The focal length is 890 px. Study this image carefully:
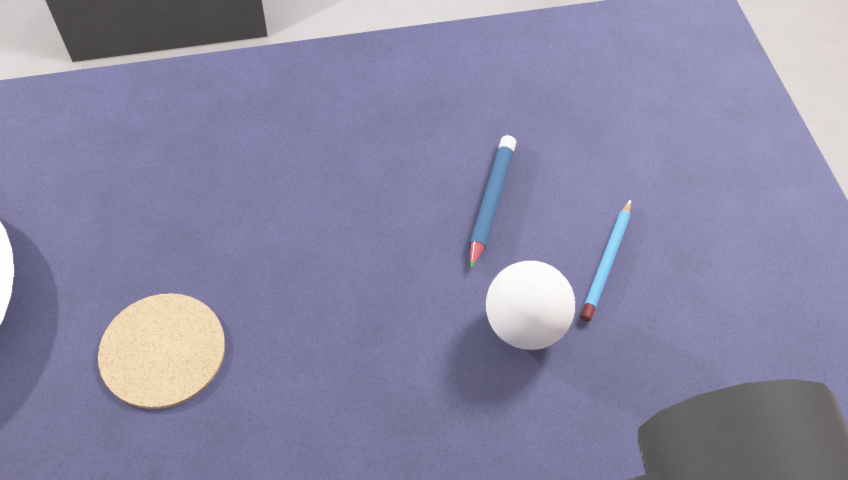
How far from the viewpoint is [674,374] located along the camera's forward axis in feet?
2.23

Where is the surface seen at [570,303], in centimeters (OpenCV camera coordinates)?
(10.7, 4.6, 65.2)

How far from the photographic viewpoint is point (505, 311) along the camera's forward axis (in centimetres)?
64.6

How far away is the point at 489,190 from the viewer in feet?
2.46

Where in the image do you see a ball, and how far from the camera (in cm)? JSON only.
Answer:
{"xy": [530, 305], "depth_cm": 63.8}

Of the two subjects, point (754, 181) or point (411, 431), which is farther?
point (754, 181)

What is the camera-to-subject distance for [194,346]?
678 mm

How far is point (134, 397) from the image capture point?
25.79 inches

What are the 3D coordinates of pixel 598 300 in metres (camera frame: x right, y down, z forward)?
(0.138, 0.048, 0.707)

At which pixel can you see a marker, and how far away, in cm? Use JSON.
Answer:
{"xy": [491, 197], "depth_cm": 74.7}

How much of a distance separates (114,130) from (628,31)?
1.618ft

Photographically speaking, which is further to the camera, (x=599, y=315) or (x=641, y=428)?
(x=599, y=315)

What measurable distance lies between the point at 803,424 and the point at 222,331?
45.9 cm

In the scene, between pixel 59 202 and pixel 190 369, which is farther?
pixel 59 202

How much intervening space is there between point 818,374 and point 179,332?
0.49 metres

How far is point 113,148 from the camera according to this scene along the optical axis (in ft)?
2.56

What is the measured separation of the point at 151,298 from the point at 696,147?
0.49m

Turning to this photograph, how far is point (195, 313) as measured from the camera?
69.3 centimetres

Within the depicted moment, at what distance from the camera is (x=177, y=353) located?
2.213ft
